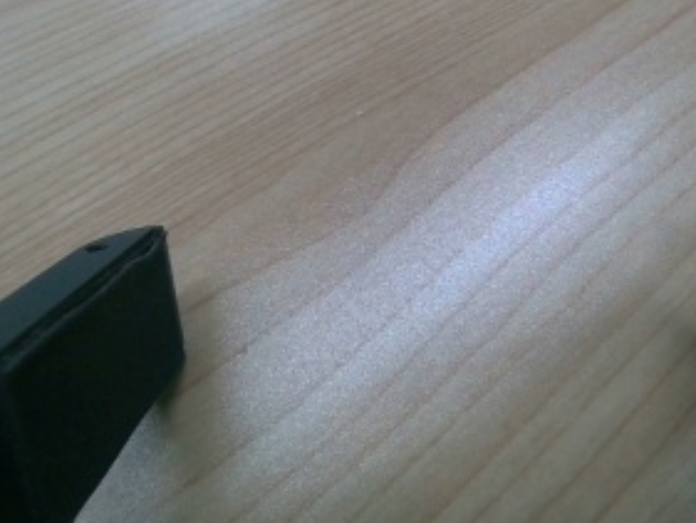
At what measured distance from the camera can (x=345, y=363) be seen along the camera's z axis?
0.095 meters

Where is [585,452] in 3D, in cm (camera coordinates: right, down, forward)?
(3.9, 3.2, 8.5)

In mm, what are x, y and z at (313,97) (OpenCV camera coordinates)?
(-7, -35, 117)

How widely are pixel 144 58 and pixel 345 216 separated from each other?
6.1 centimetres

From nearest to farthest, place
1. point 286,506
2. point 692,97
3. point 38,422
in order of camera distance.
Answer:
point 38,422
point 286,506
point 692,97

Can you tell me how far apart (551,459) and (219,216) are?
0.075 meters

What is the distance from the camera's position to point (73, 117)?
120mm

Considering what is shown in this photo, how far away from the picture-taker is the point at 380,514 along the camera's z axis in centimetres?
8.5

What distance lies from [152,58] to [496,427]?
107 mm

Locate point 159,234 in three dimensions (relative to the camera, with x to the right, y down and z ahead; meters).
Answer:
(-0.027, -0.004, 0.082)

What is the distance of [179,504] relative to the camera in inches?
3.49

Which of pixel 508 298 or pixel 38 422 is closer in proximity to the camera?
pixel 38 422

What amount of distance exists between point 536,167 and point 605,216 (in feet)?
0.056

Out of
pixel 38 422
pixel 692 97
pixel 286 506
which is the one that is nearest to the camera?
pixel 38 422

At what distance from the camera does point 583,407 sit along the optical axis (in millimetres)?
88

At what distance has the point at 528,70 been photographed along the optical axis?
11.5cm

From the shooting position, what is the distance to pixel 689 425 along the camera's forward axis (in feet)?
0.278

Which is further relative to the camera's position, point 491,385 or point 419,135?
point 419,135

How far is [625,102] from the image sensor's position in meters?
0.110

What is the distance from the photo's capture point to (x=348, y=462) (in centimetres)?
8.8

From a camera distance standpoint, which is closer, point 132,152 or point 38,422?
point 38,422

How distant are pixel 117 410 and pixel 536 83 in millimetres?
101

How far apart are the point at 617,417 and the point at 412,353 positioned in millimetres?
37
